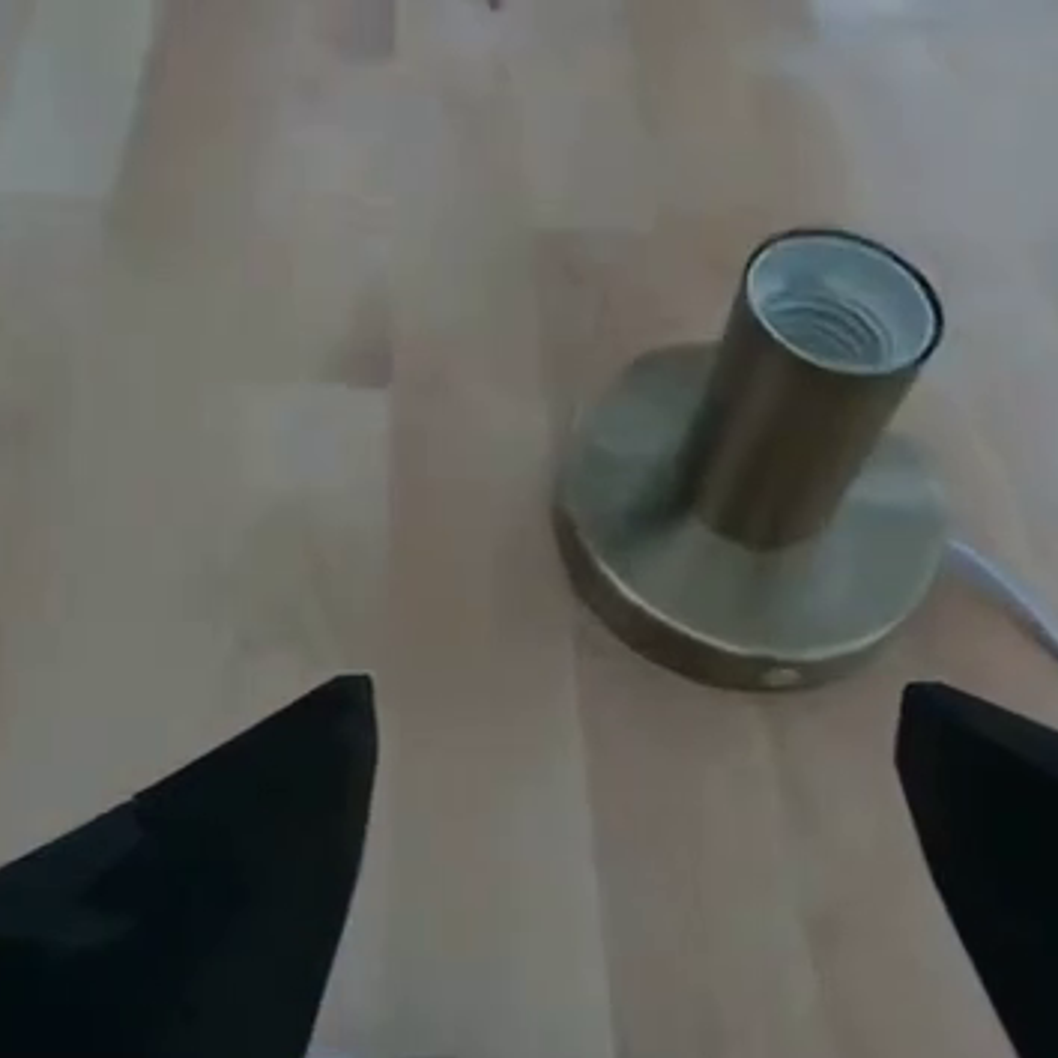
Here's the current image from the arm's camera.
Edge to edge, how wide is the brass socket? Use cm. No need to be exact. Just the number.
10
